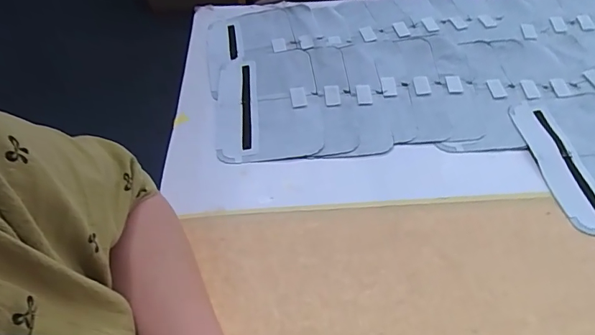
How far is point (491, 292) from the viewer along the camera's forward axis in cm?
39.6

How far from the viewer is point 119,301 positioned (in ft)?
1.063

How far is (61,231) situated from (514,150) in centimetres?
47.3

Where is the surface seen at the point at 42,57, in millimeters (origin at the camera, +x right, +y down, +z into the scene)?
(-712, -307, 1204)

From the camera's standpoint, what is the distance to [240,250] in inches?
16.95

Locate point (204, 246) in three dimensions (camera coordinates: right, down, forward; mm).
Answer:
(-94, 80, 435)

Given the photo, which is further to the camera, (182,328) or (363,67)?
(363,67)

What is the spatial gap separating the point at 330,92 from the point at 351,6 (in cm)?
22.8

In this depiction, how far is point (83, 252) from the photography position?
0.298 meters

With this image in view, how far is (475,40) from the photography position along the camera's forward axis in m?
0.656

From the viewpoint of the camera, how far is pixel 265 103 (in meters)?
0.564

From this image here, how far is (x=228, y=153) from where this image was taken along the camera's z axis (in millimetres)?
509

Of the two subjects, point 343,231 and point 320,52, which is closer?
point 343,231

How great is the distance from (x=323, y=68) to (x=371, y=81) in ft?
0.238

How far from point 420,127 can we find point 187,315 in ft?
1.143

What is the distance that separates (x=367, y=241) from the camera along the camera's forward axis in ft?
1.425

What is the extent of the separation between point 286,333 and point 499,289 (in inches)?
7.84

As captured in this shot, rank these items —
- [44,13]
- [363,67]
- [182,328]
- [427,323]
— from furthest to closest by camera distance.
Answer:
[44,13] > [363,67] > [427,323] > [182,328]

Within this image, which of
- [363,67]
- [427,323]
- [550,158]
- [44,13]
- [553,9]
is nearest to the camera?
[427,323]

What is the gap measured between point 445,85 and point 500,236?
0.232 m

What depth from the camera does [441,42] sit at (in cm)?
64.5

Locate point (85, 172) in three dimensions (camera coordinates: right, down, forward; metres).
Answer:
(-0.156, 0.004, 0.318)

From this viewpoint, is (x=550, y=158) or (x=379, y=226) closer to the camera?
(x=379, y=226)
